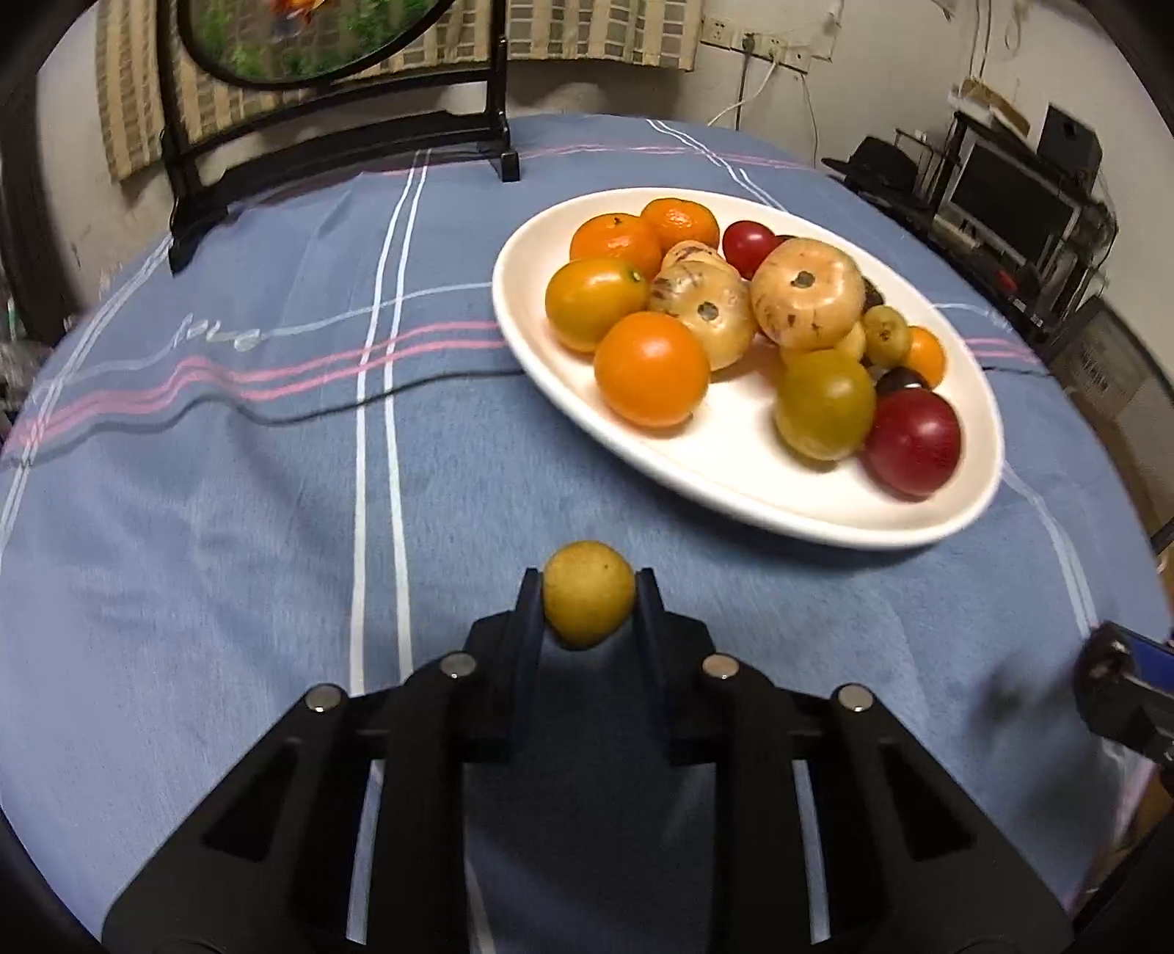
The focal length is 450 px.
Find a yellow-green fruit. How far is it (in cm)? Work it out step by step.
Location: (588, 584)
Edge pixels: (548, 622), (624, 559)
Span in the image = √((624 - 548)² + (622 - 559)²) = 99 px
Actual span ≈ 2.6 cm
Depth = focal length × actual span / span in the image = 450 × 2.6 / 99 = 11.8 cm
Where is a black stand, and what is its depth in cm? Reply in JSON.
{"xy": [389, 140], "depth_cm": 32.6}
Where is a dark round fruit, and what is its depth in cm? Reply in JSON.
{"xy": [910, 452], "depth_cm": 13.0}
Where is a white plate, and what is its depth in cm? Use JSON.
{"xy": [727, 459], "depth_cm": 15.6}
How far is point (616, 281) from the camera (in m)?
0.15
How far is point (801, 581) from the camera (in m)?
0.13
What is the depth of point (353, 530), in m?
0.13
